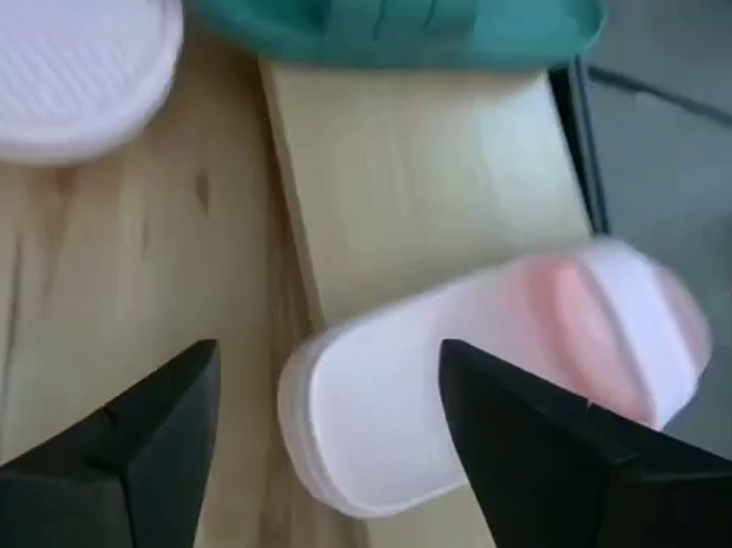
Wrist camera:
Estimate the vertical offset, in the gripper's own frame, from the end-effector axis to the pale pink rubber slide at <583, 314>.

down by 0.040 meters

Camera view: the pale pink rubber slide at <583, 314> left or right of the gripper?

right

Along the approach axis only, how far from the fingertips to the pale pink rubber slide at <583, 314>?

about 0.107 meters

